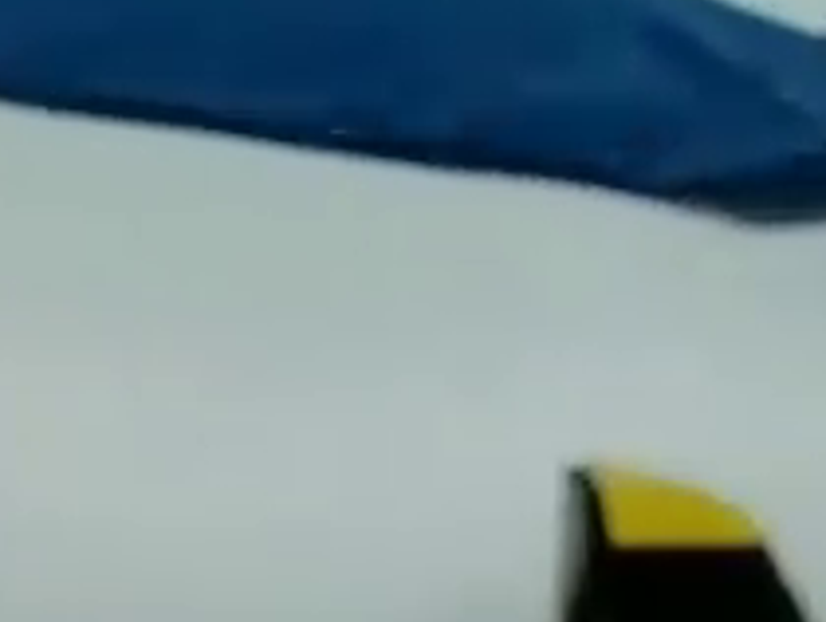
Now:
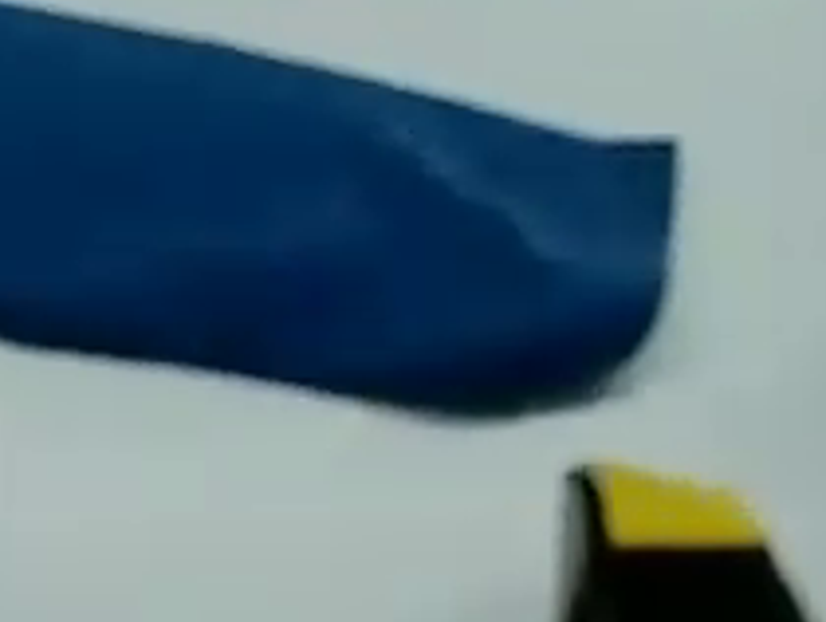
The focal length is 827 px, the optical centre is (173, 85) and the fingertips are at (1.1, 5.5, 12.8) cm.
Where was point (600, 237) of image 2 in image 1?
out of view
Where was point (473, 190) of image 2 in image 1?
[730, 58]
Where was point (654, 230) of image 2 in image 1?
out of view
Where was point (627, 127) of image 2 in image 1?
out of view
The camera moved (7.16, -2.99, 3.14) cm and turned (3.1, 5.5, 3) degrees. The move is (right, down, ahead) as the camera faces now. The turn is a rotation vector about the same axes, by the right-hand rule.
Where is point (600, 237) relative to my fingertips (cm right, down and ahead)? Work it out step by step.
Same point in image 1: out of view, so can't triangulate
Depth ≈ 16.9 cm
Right of the camera ≈ 9.8 cm
Down from the camera ≈ 3.5 cm
From the fingertips = (right, down, depth) − fingertips = (9.8, 3.5, 16.9) − (1.1, 5.5, 12.8) = (8.7, -2.0, 4.1) cm
If I closed now, would that point be between the fingertips? no
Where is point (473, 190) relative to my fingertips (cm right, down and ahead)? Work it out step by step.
Same point in image 1: (730, 58)
Lens distortion: too large to triangulate
Depth ≈ 18.8 cm
Right of the camera ≈ 7.2 cm
Down from the camera ≈ 2.5 cm
From the fingertips = (right, down, depth) − fingertips = (7.2, 2.5, 18.8) − (1.1, 5.5, 12.8) = (6.1, -3.0, 6.0) cm
If I closed now, would that point be between the fingertips? no
